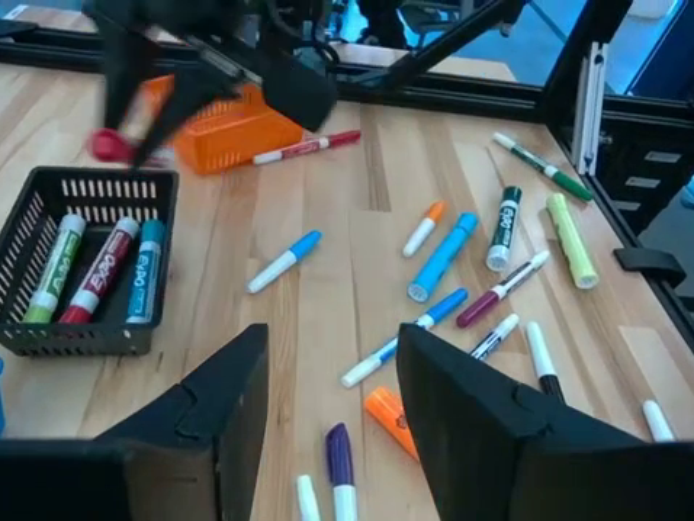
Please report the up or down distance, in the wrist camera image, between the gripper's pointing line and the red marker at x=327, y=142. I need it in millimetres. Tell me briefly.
Move 6mm up.
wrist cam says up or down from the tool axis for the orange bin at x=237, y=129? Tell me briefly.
Move up in the image.
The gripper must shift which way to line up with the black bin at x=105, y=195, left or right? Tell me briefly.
Left, that's it.
